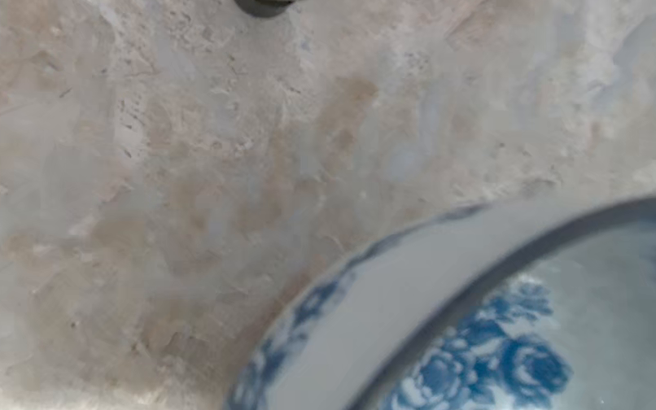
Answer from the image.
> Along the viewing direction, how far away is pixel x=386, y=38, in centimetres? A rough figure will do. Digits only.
13
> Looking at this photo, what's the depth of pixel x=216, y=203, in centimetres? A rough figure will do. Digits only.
12
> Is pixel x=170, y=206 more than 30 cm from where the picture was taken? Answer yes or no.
no
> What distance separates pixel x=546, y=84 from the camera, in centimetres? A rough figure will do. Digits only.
15
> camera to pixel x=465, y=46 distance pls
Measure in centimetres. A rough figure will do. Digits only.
14
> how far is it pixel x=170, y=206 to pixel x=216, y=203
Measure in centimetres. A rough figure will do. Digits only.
1
